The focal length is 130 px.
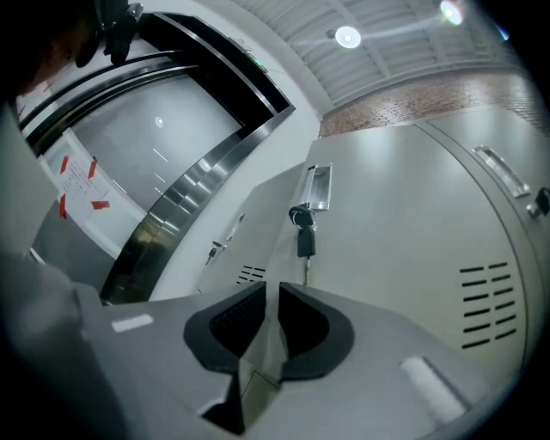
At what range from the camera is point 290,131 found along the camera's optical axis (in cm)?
104.3

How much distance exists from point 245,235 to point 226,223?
180mm

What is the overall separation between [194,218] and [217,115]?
85.5 cm

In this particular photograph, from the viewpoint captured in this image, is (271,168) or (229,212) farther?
(271,168)

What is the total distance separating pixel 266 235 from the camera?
0.894ft

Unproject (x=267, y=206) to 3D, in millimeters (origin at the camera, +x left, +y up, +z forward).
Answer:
(20, 33, 353)

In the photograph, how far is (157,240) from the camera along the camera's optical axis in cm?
29.6

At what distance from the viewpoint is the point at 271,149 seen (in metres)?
0.771

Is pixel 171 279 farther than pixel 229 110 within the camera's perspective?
No

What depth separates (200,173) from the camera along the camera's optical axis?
0.619 m

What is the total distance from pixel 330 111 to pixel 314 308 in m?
3.807

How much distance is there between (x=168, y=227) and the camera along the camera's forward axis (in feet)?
1.067

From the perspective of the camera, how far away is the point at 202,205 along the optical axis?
0.411 metres

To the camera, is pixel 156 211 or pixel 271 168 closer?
pixel 156 211

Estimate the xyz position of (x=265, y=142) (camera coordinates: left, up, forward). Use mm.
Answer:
(62, 475, 739)

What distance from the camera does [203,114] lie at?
67.7 cm

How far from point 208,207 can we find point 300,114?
5.736 ft
